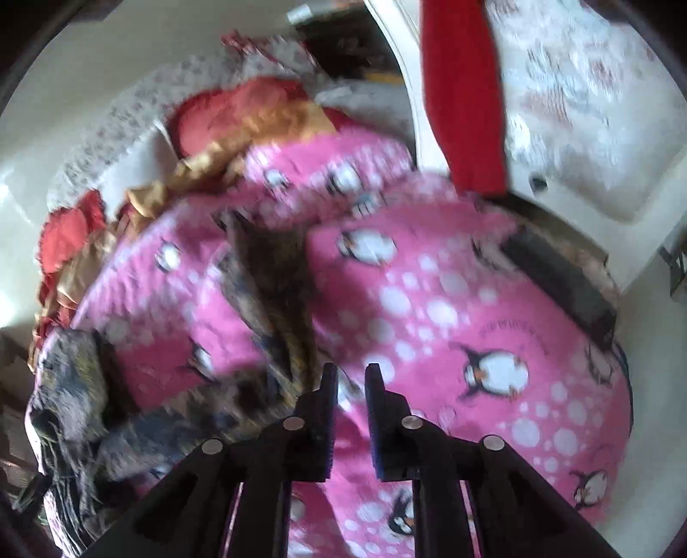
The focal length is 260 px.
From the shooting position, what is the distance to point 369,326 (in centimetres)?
19.8

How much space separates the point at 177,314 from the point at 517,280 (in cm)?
32.2

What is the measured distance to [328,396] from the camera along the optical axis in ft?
0.303

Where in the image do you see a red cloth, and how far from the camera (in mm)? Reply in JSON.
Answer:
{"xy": [463, 95], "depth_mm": 199}

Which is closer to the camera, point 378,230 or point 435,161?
point 378,230

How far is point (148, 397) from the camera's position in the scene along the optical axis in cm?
18.8

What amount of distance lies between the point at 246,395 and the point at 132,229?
1.198 feet

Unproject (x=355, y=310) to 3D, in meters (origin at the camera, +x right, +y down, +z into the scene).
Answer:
(0.007, 0.005, 0.203)

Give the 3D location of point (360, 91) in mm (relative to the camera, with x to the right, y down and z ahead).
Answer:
(43, -601, 571)

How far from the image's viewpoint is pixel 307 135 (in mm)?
322

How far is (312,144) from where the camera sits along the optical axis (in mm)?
325

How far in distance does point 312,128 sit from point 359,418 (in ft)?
1.204

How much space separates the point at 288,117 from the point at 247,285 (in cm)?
29.6

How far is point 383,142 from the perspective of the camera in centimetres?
33.5

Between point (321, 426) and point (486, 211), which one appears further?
point (486, 211)

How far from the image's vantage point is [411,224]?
21.6cm

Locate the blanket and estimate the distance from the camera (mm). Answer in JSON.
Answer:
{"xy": [451, 309], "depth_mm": 182}

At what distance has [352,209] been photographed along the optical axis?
0.924 ft

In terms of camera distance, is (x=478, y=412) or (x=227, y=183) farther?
(x=227, y=183)
